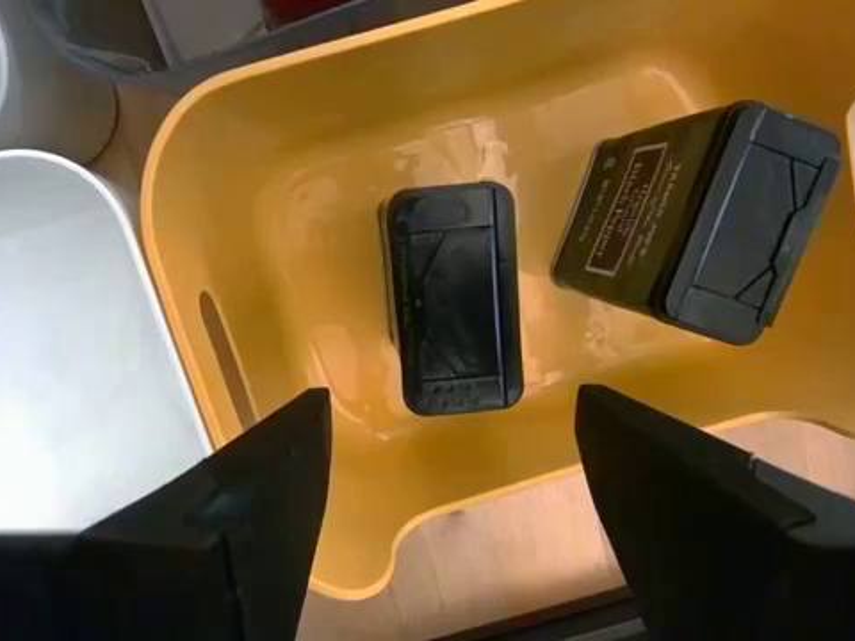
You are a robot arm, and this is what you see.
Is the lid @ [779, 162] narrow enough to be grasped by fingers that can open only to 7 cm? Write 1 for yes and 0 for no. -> 1
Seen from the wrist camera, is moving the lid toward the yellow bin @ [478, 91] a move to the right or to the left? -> Left
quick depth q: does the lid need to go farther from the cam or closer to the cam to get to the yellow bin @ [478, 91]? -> Farther
